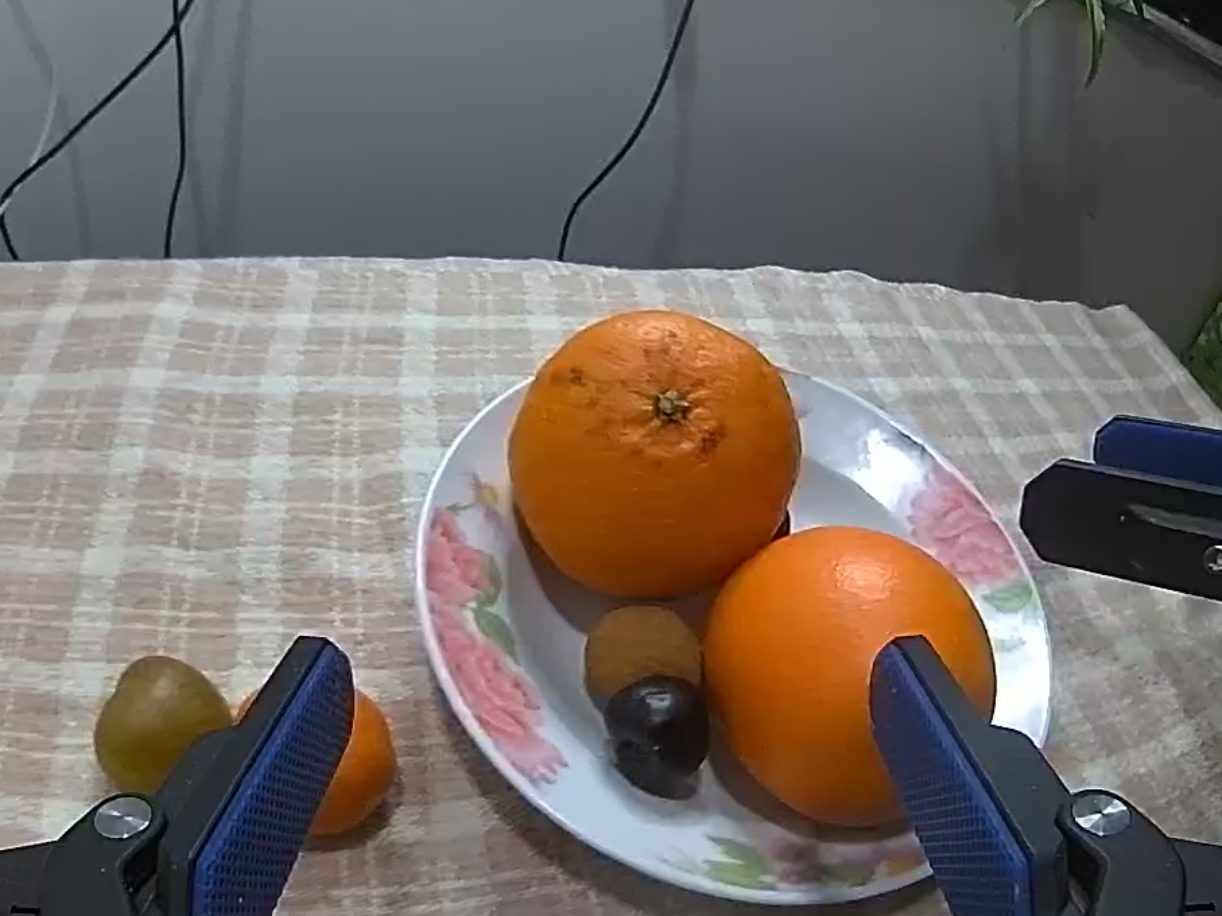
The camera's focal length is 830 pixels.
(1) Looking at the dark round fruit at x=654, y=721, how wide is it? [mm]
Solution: 22 mm
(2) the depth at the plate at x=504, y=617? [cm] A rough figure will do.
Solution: 20 cm
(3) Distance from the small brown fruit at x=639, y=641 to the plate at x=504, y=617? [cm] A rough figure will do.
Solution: 3 cm
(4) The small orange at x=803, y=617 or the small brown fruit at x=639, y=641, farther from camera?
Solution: The small brown fruit
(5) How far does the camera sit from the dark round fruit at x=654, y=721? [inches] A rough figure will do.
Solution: 7 in
